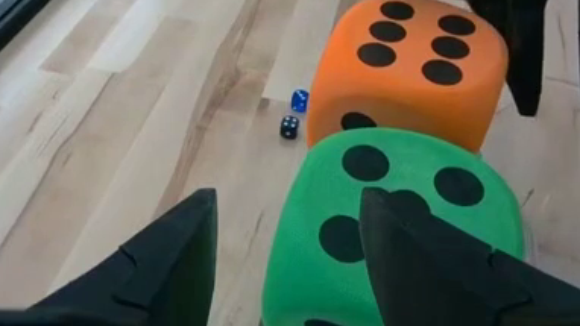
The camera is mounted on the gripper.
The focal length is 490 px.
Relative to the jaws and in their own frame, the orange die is 5.9 cm right, 0.2 cm up and 10.5 cm forward.
